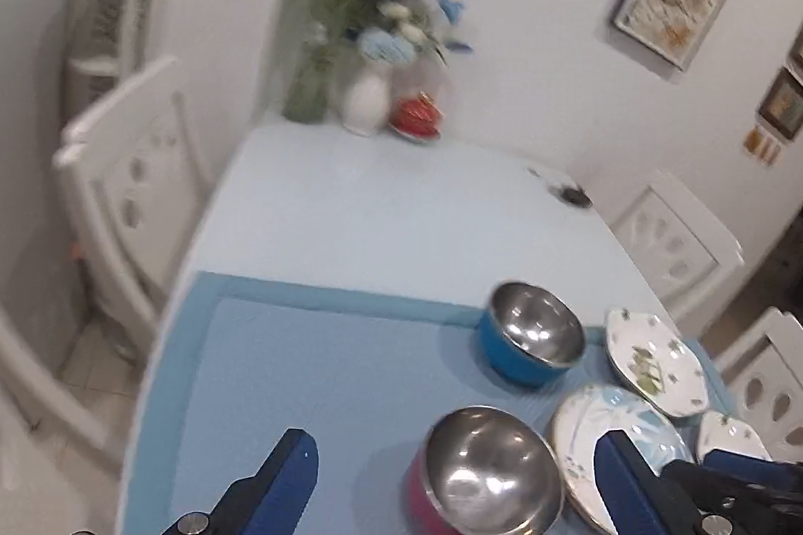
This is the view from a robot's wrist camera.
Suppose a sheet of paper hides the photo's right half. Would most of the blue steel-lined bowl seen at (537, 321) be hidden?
Yes.
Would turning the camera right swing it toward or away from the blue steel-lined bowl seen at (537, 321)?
Toward.
